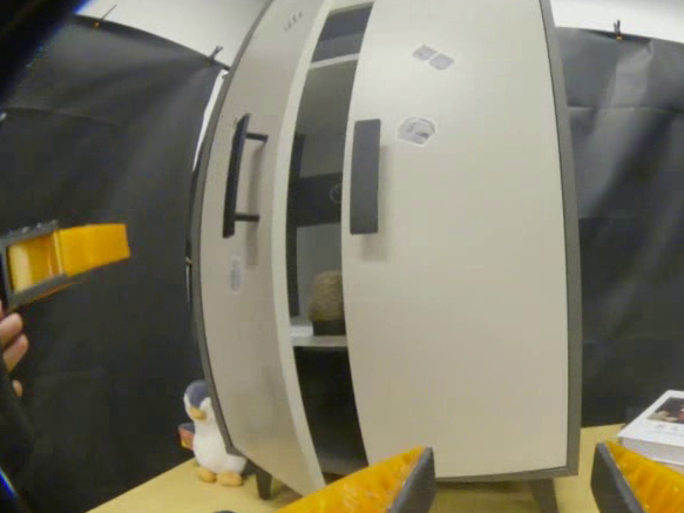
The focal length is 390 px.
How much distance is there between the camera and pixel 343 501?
98 millimetres

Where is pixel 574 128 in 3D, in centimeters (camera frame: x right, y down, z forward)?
(59.8, -43.6, 85.3)

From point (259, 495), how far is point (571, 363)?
1.899 feet

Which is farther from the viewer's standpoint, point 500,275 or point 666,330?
point 666,330

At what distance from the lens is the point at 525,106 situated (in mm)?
377

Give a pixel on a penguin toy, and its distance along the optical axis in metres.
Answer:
(204, 437), 0.644 metres

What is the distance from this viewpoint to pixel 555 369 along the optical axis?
0.344 m

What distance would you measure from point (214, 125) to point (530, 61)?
45.5cm

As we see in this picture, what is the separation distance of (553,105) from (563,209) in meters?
0.155

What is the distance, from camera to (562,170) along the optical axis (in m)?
0.361

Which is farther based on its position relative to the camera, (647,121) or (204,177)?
(647,121)

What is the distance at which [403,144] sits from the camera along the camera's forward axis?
1.343ft

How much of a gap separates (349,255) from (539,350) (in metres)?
0.241

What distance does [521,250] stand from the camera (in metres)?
0.365

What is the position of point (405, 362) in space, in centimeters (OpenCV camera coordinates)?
(6.5, 13.0, 39.4)

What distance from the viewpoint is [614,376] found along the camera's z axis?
0.744m

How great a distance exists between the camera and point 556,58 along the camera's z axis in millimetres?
375

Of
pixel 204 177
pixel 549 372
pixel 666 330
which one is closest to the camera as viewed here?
pixel 549 372
